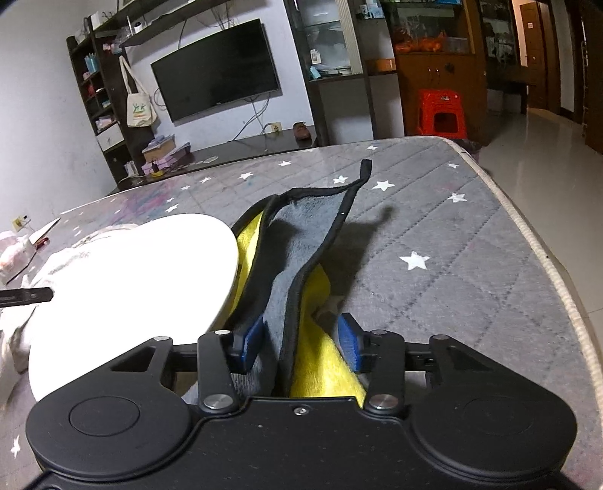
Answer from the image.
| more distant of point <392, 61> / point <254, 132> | point <254, 132> |
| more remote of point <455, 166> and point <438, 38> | point <438, 38> |
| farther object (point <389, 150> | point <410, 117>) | point <410, 117> |
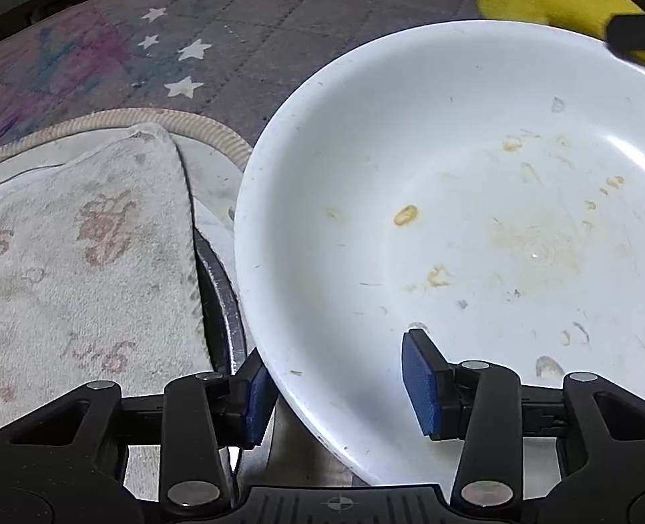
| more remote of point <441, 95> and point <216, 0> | point <216, 0> |
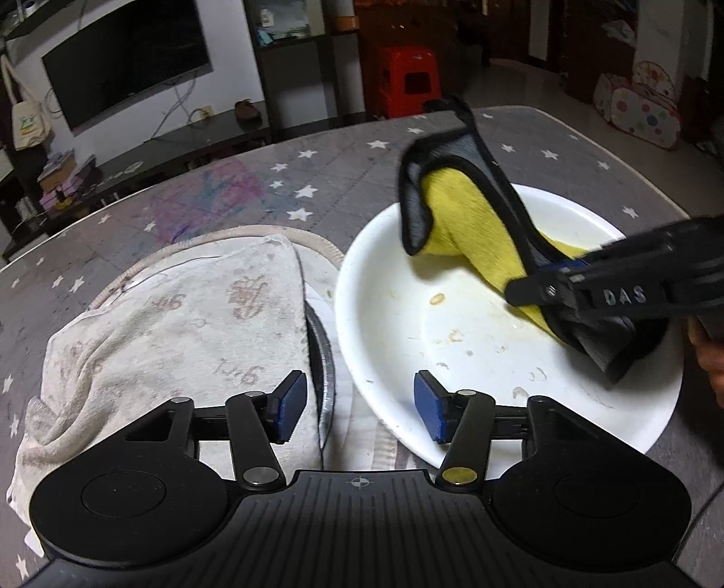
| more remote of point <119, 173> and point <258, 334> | point <119, 173> |
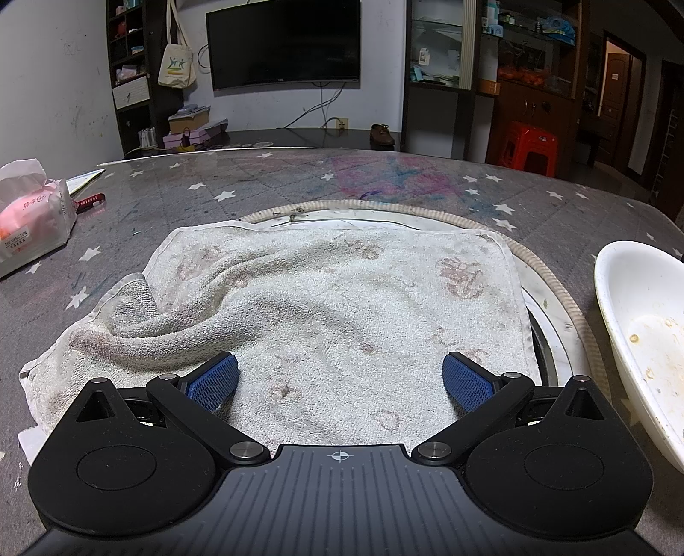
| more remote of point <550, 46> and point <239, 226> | point <550, 46> |
